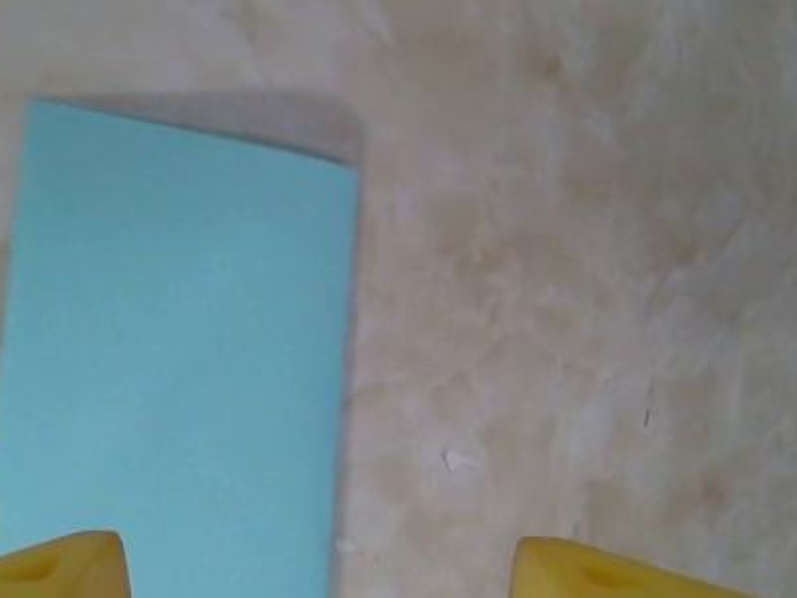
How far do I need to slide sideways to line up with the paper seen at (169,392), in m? It's 0.040 m left.
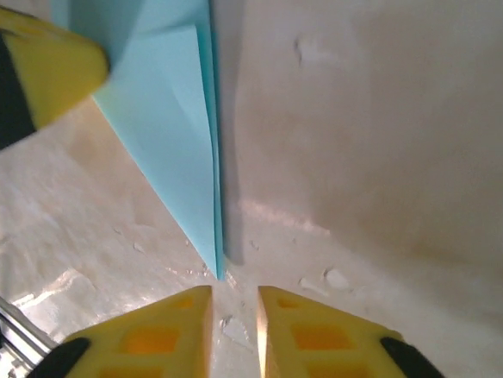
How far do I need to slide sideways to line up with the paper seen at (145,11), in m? It's 0.034 m left.
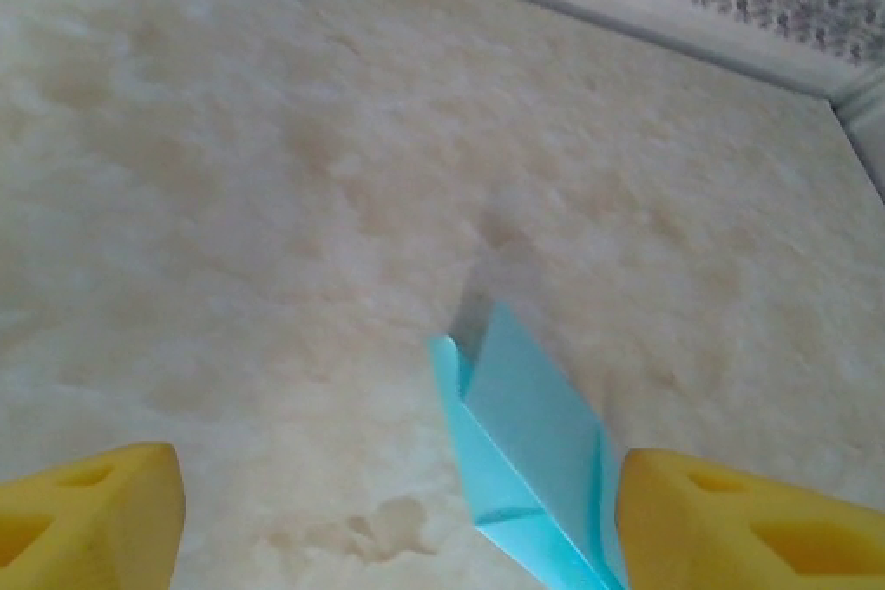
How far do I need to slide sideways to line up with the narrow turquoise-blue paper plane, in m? It's 0.066 m right.
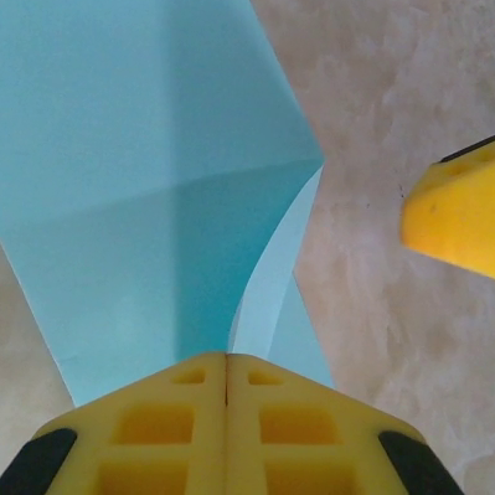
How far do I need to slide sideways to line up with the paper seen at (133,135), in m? It's 0.030 m left.
